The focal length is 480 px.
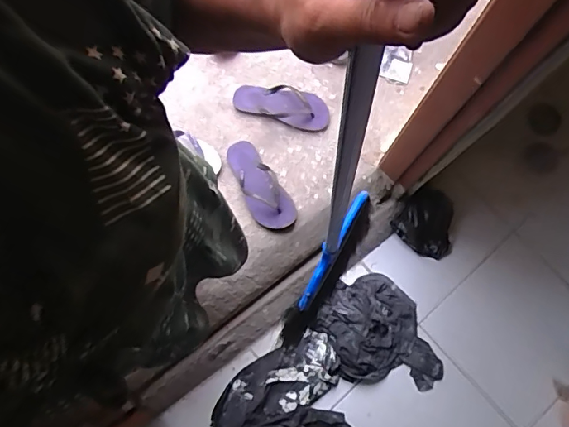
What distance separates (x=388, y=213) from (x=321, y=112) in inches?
13.03

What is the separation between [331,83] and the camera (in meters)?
1.303

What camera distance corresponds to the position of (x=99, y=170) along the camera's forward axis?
0.266 metres

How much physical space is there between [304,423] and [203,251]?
0.698 meters

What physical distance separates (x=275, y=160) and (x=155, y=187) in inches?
38.89

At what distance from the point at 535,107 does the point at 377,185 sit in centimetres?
57.1

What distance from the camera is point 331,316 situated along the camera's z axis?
4.253 ft

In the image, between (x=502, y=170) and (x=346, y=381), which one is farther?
(x=502, y=170)

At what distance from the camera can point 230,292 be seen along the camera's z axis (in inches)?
47.81

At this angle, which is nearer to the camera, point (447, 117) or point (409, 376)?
point (447, 117)

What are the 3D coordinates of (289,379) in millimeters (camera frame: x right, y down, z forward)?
(14, 435, 1270)

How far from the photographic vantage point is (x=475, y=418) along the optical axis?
121.7 centimetres

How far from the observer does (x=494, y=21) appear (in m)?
0.638

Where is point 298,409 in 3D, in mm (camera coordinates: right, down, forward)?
(37, 500, 1238)

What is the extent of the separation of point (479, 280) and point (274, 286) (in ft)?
1.831

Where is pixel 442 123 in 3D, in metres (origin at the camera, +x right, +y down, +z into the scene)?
(0.283, -0.161, 0.870)

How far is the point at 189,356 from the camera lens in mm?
1227

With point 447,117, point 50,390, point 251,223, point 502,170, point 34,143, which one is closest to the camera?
point 34,143

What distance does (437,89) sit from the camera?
2.625 feet

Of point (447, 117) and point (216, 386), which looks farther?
point (216, 386)

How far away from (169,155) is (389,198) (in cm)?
105.8

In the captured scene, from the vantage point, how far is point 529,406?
3.999 feet

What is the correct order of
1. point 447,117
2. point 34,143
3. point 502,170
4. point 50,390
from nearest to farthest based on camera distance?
point 34,143, point 50,390, point 447,117, point 502,170
